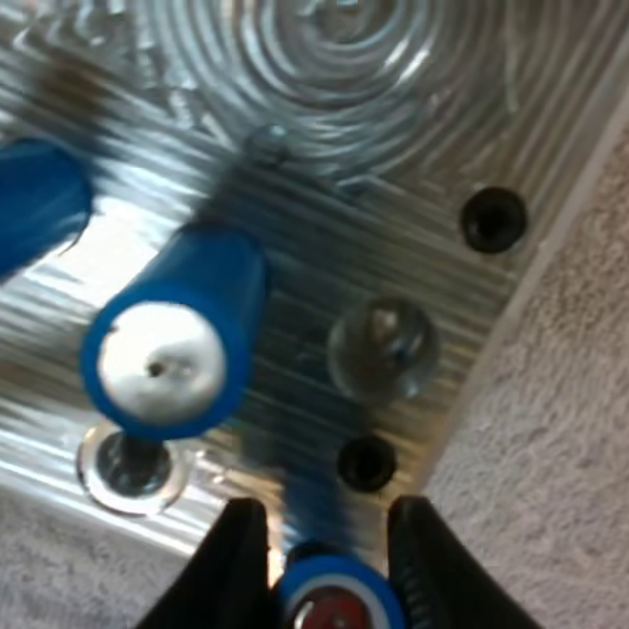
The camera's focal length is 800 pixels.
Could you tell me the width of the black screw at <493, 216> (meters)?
0.010
